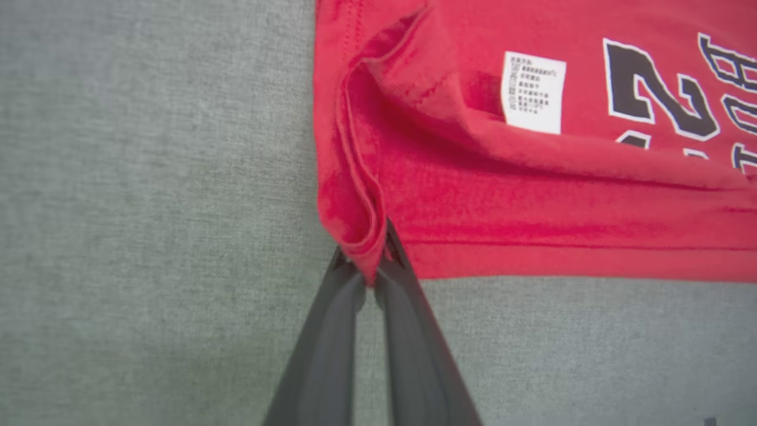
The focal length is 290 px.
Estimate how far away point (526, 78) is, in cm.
11.2
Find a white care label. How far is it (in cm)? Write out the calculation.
Position in the image: (533, 91)
Edges: (528, 128), (536, 56)
Apparent size = √((536 - 528)² + (128 - 56)²) = 72 px
True size ≈ 2.9 cm
Distance from the camera = focal length × true size / apparent size = 290 × 2.9 / 72 = 11.7 cm
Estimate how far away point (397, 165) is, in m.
0.116
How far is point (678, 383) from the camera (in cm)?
14.6
